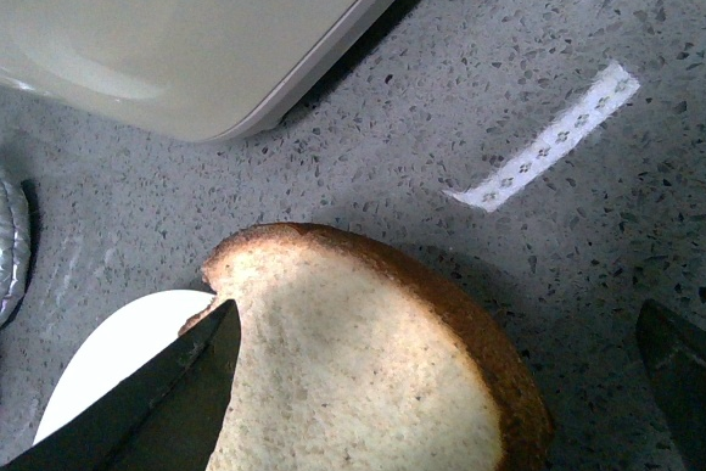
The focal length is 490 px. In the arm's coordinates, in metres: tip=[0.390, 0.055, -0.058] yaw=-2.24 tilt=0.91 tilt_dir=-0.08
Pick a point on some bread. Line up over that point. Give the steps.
Bread: at (380, 383)
Going straight down, the gripper lands at: (428, 316)
Gap right in the image ~ -0.006 m
Gap up in the image ~ -0.013 m
Image right, in the arm's axes = (cos(yaw), sin(yaw)) = (cos(-2.24), sin(-2.24)) = (-0.620, -0.784)
Image up, in the arm's axes = (-sin(yaw), cos(yaw)) = (0.784, -0.620)
Move = gap right * image right + gap up * image up = -0.006 * (-0.620, -0.784) + (-0.013) * (0.784, -0.620) = (-0.006, 0.013) m
New position = tip + move = (0.390, 0.055) + (-0.006, 0.013) = (0.384, 0.068) m
Distance to move = sqrt((-0.006)**2 + 0.013**2) = 0.014 m
Lined up before moving (within 0.02 m)? 0.014 < 0.02, so yes
